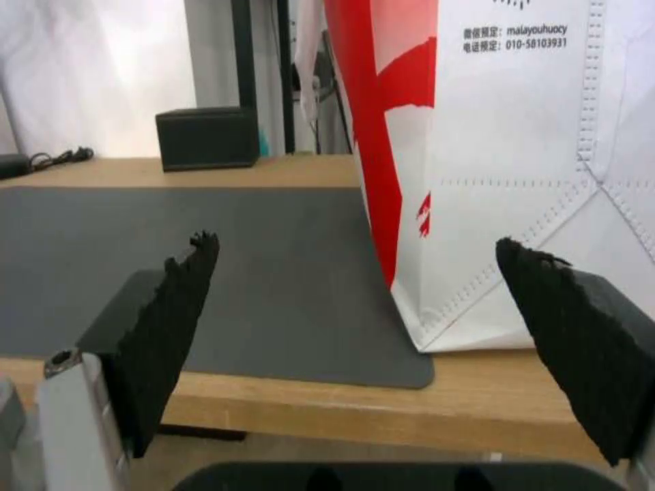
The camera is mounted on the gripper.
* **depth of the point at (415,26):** 21.9 cm
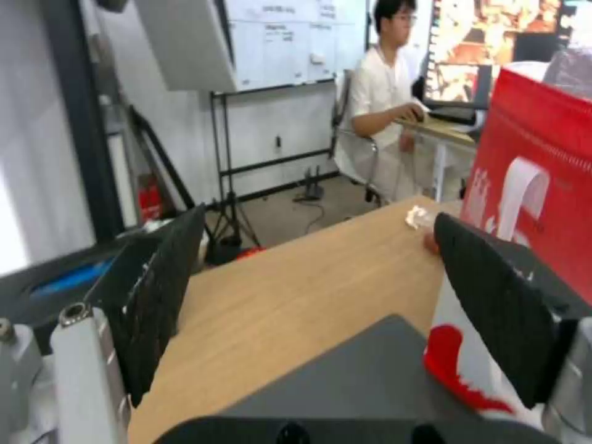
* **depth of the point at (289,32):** 271.1 cm
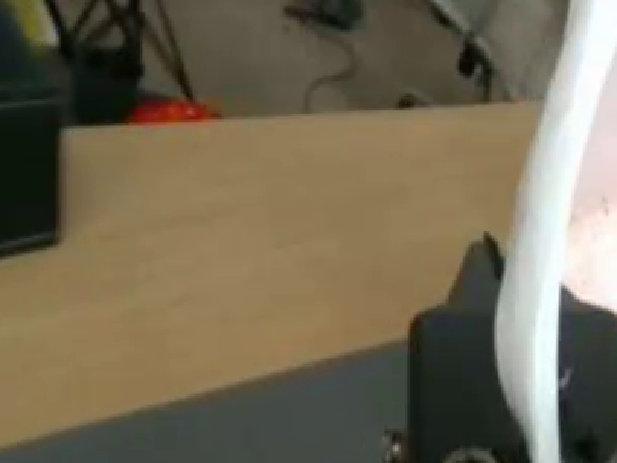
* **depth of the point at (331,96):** 269.9 cm
